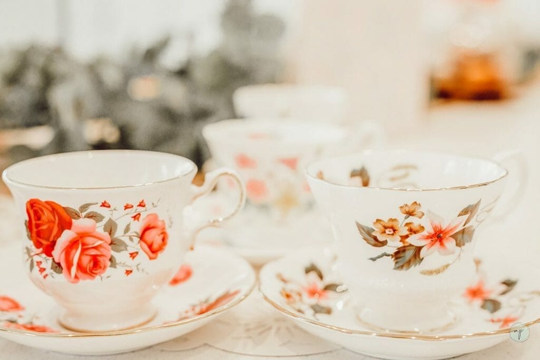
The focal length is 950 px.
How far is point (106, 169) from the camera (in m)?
0.47
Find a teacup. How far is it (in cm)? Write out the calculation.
Location: (406, 230)
Opposite edges: (398, 330), (413, 152)
Apparent size = √((413 − 398)² + (330 − 152)²) = 179 px
Real size ≈ 7.7 cm
Depth = focal length × real size / apparent size = 950 × 7.7 / 179 = 40.9 cm
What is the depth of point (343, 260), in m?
0.43
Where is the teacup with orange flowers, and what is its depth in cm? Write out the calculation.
Location: (106, 229)
Opposite edges: (28, 273), (229, 169)
Apparent size = √((229 − 28)² + (273 − 169)²) = 226 px
Real size ≈ 9.9 cm
Depth = focal length × real size / apparent size = 950 × 9.9 / 226 = 41.6 cm
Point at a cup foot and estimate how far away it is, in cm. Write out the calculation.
Location: (408, 327)
Opposite edges: (357, 319), (452, 324)
Apparent size = √((452 − 357)² + (324 − 319)²) = 95 px
Real size ≈ 4.2 cm
Depth = focal length × real size / apparent size = 950 × 4.2 / 95 = 42.0 cm
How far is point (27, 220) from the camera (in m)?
0.42
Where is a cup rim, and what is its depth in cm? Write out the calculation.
Location: (406, 189)
Opposite edges: (305, 170), (507, 173)
Apparent size = √((507 − 305)² + (173 − 170)²) = 202 px
Real size ≈ 8.9 cm
Depth = focal length × real size / apparent size = 950 × 8.9 / 202 = 41.9 cm
